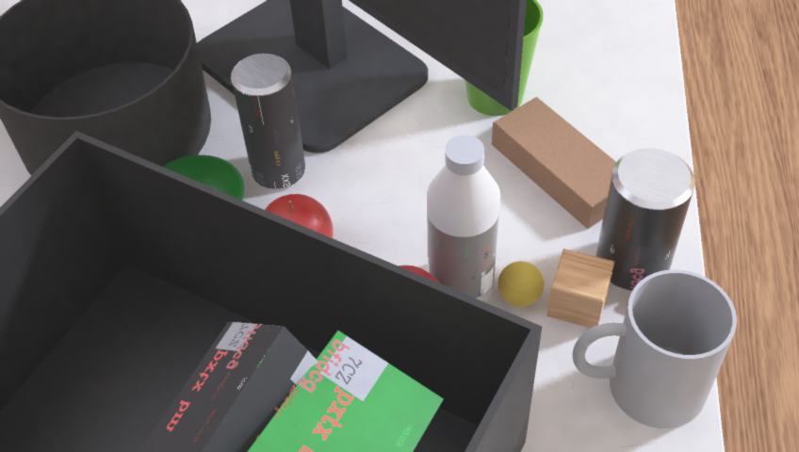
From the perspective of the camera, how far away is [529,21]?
3.320 feet

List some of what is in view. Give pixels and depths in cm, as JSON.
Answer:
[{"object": "bottle", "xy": [464, 220], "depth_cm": 80.7}, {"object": "mug", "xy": [674, 327], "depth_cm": 84.6}]

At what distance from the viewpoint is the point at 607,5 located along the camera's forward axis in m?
1.15

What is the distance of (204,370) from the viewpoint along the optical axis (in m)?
0.67

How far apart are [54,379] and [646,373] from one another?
486mm

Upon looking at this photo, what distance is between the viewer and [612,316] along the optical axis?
0.90 m

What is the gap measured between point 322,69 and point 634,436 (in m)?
0.50

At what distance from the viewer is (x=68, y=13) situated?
104.6cm

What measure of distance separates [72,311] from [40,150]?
16.0cm

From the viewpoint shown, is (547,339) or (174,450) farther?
(547,339)

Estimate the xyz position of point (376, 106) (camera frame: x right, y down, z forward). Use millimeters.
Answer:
(-23, -121, 1049)

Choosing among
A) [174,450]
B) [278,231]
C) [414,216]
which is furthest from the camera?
[414,216]

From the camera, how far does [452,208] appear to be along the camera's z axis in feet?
2.64

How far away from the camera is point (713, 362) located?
757 millimetres

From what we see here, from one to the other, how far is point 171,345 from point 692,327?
436 mm

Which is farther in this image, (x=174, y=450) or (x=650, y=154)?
(x=650, y=154)

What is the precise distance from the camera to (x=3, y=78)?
100.7 centimetres

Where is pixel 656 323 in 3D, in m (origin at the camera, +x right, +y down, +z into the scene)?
(0.210, 0.080, 0.846)
